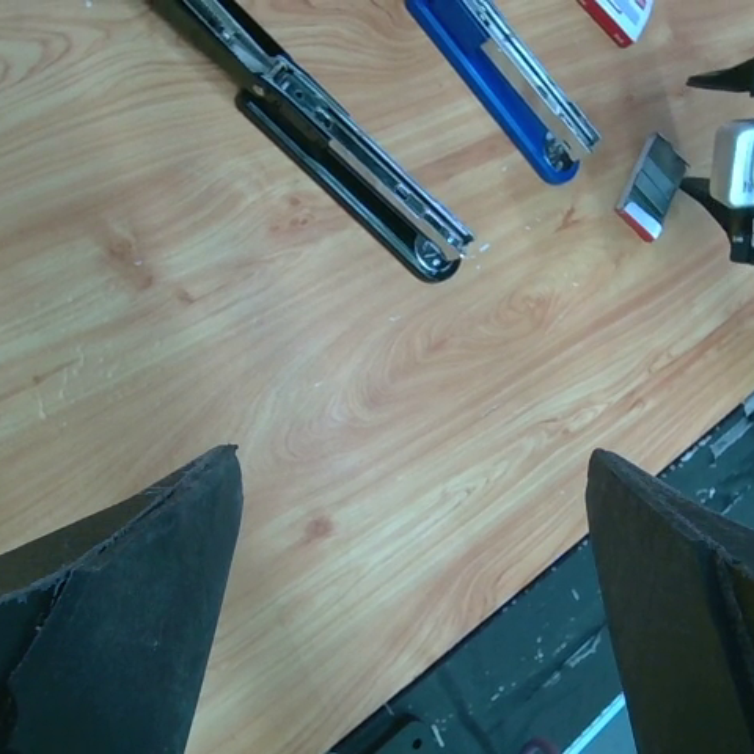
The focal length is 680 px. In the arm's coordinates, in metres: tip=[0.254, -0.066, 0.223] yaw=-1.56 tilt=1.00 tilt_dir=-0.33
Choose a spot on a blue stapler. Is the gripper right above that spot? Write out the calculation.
Blue stapler: at (542, 121)
Where the gripper would land: (206, 424)
Error right in the image: about 0.198 m
Error up in the image: about 0.191 m
Image right, in the arm's axes = (cos(yaw), sin(yaw)) = (cos(-1.56), sin(-1.56)) = (0.011, -1.000)
Image up, in the arm's axes = (-sin(yaw), cos(yaw)) = (1.000, 0.011)
Move = error right * image right + error up * image up = 0.198 * (0.011, -1.000) + 0.191 * (1.000, 0.011) = (0.193, -0.196) m
New position = tip + move = (0.254, -0.066) + (0.193, -0.196) = (0.447, -0.262) m
Distance to move = sqrt(0.193^2 + (-0.196)^2) = 0.275 m
Lined up (within 0.02 m)? 0.275 >= 0.02, so no
